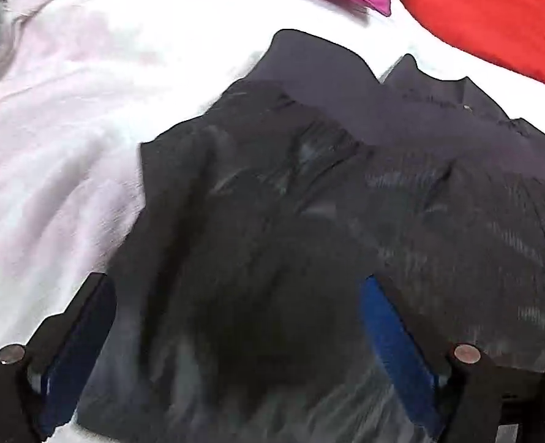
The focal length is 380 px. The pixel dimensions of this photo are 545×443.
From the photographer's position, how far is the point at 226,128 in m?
0.23

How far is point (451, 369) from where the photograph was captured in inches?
2.88

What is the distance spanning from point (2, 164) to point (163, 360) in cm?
21.7

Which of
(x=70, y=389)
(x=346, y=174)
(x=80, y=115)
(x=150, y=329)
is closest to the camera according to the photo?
(x=70, y=389)

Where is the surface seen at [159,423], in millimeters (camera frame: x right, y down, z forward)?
(-49, 95, 150)

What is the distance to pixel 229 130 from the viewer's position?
8.97 inches

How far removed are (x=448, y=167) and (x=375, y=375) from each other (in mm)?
148

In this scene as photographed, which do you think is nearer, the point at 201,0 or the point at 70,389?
the point at 70,389

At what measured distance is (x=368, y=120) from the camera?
0.27m

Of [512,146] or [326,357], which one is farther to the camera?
[512,146]

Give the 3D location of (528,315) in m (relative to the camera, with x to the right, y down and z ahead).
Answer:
(0.152, 0.060, 0.180)

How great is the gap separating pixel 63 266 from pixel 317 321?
5.99 inches

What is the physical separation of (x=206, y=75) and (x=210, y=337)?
0.920ft

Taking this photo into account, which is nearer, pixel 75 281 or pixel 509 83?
pixel 75 281

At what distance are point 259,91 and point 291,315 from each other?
159 mm

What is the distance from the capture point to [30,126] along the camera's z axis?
275 millimetres

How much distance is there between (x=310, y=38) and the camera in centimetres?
28.4

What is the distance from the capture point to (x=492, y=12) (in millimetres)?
483

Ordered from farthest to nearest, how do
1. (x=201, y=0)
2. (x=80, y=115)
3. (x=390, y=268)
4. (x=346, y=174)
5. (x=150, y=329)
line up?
(x=201, y=0) > (x=80, y=115) > (x=346, y=174) > (x=390, y=268) > (x=150, y=329)

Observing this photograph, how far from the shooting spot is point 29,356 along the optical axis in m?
0.07

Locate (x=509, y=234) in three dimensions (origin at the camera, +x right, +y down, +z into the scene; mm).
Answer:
(151, 12, 205)

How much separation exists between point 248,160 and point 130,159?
104mm

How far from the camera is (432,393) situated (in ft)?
0.23
